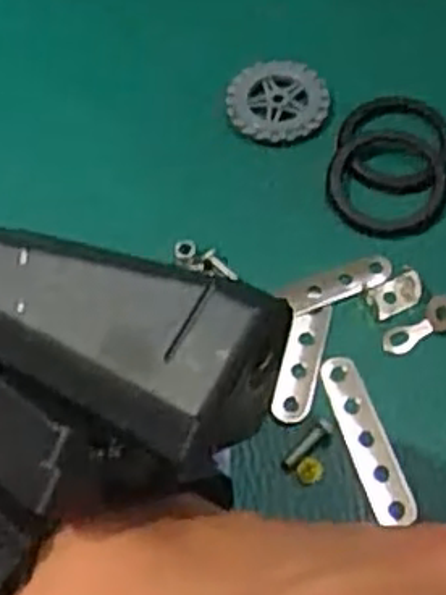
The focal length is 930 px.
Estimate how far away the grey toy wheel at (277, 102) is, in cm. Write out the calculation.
Opposite edges: (224, 102), (332, 102)
True size ~ 3.6 cm
Size in pixels = 332 - 224 = 108 px
Distance = focal length * true size / size in pixels = 930 * 3.6 / 108 = 31.0 cm
